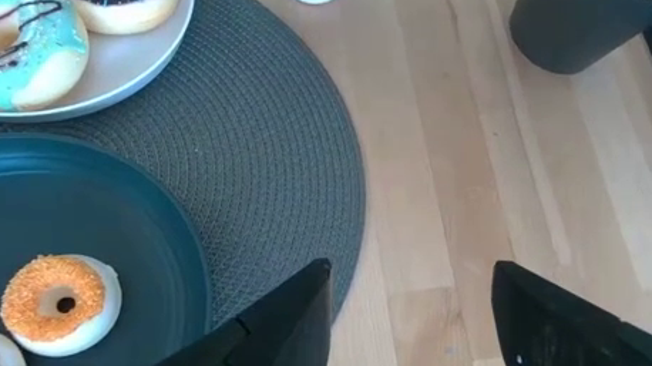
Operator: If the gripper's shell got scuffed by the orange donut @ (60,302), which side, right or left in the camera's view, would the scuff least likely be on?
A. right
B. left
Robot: A
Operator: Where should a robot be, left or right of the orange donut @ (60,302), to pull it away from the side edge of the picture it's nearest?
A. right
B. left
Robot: A
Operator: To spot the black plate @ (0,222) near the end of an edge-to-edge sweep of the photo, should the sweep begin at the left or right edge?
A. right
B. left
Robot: A
